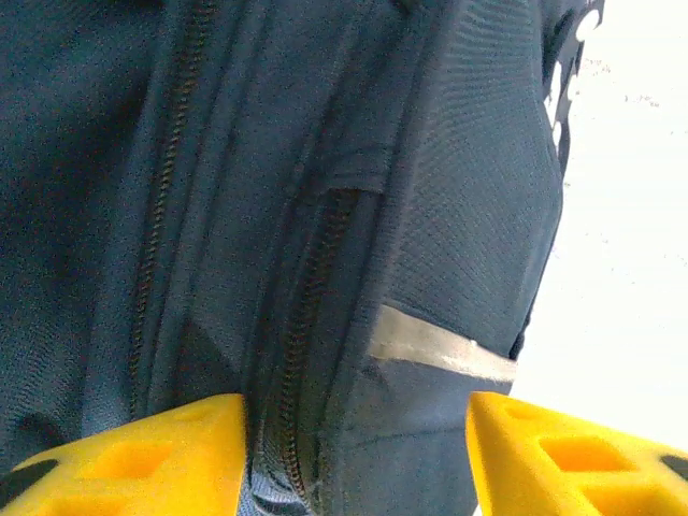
> Looking at this photo, what's the depth of the spot at x=625, y=210, in cm?
77.7 centimetres
> Which one's further back, the spot at x=110, y=472 or the spot at x=574, y=119?
the spot at x=574, y=119
> Could you figure out which of the spot at x=528, y=407 and the spot at x=587, y=60 is farther away?
the spot at x=587, y=60
> If I'm looking through this camera, how far away is the spot at x=659, y=374, in cm?
66.4 centimetres
> Quick one: depth of the spot at x=577, y=132, in cm?
67.8 centimetres
> dist the spot at x=659, y=374 to the spot at x=587, y=60, in cm?
49.4 centimetres
> What's the straight distance from the spot at x=625, y=210 over to the spot at x=110, y=472, in cm?
90.9 centimetres
